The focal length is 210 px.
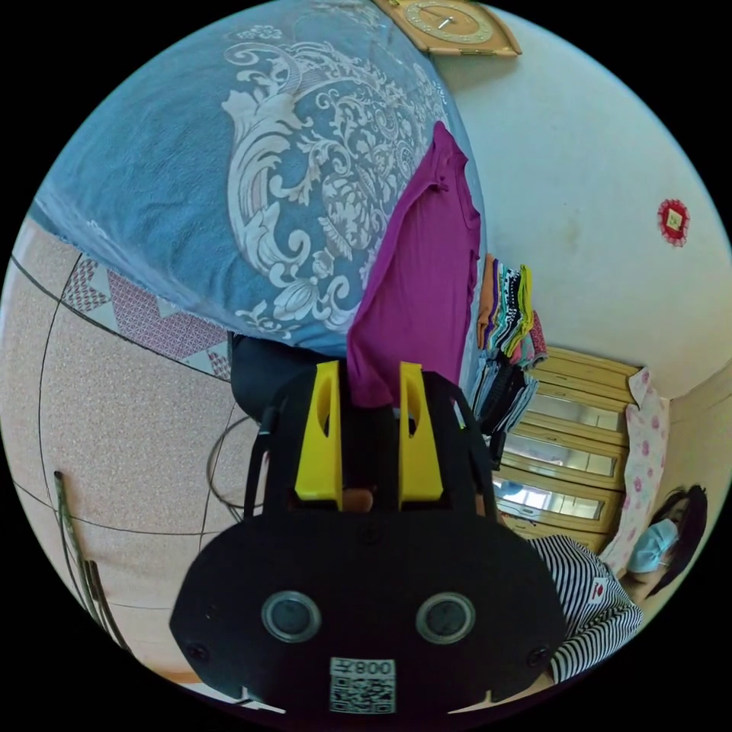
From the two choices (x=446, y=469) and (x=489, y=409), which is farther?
(x=489, y=409)

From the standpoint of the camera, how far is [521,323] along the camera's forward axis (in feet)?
3.222

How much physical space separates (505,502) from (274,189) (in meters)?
2.575

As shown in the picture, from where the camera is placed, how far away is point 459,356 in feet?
2.447

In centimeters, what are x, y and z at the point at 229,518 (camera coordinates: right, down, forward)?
(-69.7, 73.4, 78.6)

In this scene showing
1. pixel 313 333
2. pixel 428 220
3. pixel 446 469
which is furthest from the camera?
pixel 428 220

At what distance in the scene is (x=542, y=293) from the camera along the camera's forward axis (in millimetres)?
1313

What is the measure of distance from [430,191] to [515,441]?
226.2 cm

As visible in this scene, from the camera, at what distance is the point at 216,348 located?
2.164 feet

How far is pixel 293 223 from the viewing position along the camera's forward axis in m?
0.143

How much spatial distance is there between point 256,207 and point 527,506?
2.594m

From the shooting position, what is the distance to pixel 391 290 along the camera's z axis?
10.57 inches

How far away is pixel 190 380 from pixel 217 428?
0.744ft

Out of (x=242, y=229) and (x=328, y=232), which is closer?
(x=242, y=229)

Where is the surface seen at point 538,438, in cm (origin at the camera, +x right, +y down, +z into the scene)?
(169.2, 65.3, 165.9)

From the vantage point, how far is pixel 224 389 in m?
0.714

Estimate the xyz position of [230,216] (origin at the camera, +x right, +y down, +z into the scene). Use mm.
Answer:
(-95, -107, 105)

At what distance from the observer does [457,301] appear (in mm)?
635

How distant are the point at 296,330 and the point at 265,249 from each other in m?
0.091

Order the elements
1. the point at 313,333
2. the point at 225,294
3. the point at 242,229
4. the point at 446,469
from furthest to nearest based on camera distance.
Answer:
the point at 313,333, the point at 225,294, the point at 242,229, the point at 446,469

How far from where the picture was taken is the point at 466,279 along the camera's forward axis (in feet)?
2.314

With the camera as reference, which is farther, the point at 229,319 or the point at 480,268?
the point at 480,268

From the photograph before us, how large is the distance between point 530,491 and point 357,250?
2.510 metres
